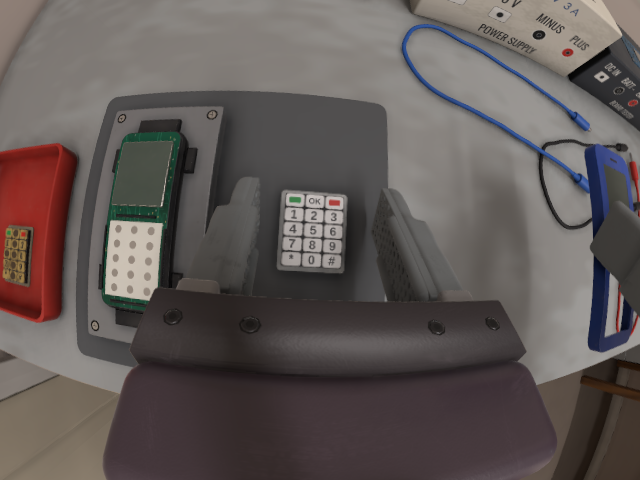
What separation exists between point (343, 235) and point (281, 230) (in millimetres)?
37

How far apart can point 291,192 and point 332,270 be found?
2.08 inches

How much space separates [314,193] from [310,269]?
0.046m

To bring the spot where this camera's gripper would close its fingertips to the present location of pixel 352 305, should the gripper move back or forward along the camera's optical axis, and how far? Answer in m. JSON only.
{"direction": "back", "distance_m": 0.084}

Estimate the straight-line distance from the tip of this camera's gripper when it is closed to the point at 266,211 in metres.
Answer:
0.044

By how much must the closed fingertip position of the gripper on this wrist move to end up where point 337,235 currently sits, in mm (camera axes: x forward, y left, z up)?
(20, -11, -15)

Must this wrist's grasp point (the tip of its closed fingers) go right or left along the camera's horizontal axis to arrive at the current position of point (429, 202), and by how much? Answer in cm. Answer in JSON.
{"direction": "right", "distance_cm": 7.8}

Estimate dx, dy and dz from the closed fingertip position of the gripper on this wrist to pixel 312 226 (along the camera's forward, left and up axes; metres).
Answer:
(0.018, 0.004, -0.010)

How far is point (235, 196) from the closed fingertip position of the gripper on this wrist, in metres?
0.046

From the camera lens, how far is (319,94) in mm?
197

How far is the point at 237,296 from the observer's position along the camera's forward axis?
0.218 ft

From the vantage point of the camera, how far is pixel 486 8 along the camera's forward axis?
18.5cm

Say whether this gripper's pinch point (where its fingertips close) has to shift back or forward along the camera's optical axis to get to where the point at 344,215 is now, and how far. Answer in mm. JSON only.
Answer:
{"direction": "forward", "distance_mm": 26}

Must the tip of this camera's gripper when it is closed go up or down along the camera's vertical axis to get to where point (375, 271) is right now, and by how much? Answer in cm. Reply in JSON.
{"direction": "down", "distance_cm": 3.8}

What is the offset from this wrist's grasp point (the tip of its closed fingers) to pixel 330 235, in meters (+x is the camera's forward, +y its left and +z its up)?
(0.019, -0.007, -0.015)

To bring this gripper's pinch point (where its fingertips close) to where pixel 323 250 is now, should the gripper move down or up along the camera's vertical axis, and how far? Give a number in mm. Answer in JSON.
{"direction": "down", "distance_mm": 24}

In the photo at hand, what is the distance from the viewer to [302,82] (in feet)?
0.645

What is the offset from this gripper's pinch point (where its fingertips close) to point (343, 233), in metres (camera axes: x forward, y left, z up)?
(0.025, -0.015, -0.014)

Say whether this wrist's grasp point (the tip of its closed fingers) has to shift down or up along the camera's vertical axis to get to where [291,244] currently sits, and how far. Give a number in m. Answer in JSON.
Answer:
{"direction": "down", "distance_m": 0.020}

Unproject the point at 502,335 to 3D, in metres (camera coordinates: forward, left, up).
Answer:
(0.064, -0.047, -0.025)
